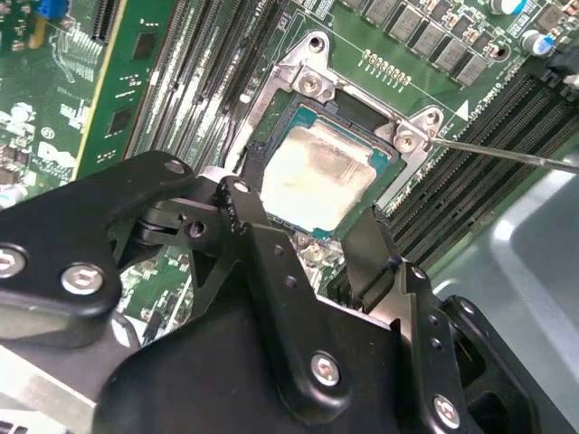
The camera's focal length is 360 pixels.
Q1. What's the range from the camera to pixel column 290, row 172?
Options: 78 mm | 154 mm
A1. 154 mm

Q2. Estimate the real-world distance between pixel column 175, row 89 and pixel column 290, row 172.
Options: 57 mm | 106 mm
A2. 57 mm

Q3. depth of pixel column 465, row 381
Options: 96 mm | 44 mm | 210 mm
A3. 96 mm

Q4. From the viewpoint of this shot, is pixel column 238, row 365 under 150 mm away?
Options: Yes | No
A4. Yes

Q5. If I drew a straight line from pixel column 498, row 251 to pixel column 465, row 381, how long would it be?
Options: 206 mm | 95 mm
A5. 95 mm

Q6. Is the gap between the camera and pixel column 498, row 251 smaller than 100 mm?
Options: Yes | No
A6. No

